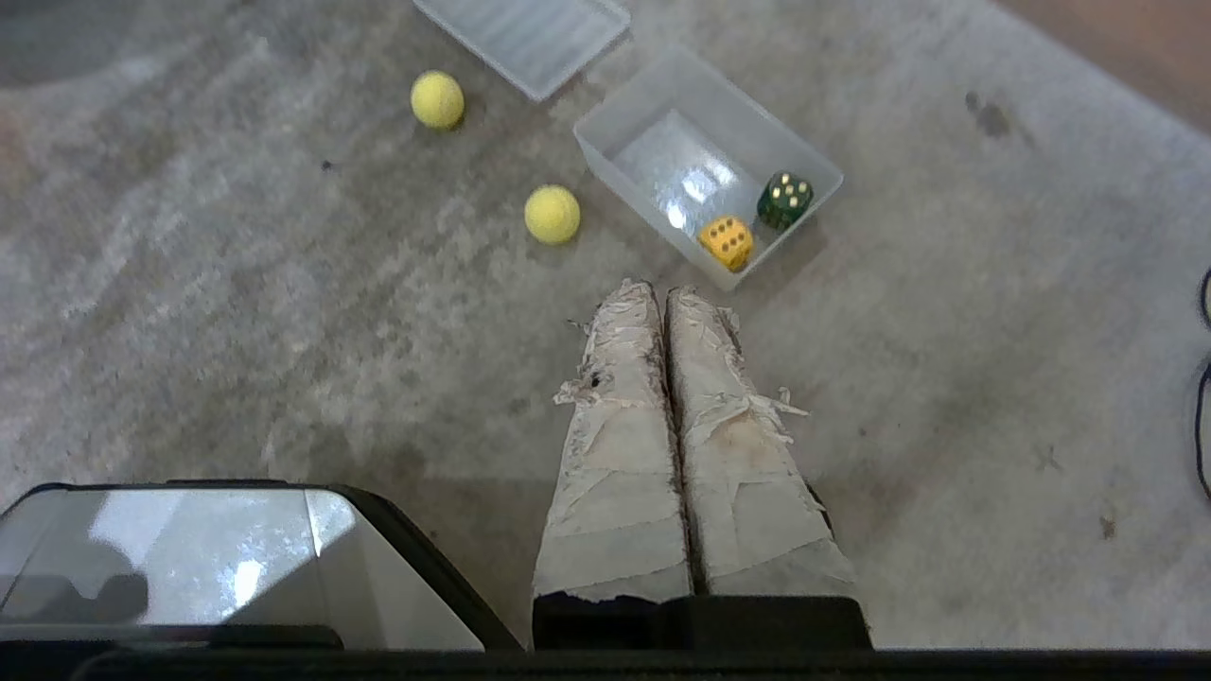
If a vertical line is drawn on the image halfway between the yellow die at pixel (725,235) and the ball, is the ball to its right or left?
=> left
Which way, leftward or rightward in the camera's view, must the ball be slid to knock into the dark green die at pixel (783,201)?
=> rightward
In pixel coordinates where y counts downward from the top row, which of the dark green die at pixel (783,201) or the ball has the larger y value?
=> the dark green die
